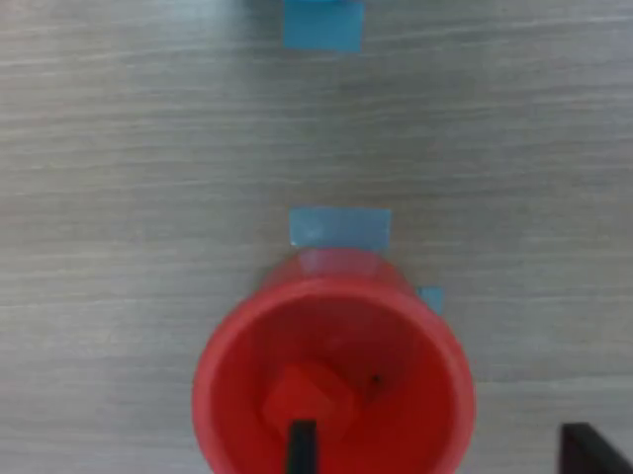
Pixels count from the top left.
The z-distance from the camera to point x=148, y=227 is 10.6 inches.
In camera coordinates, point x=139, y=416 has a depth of 11.6 inches.
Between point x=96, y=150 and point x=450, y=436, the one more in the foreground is point x=450, y=436.
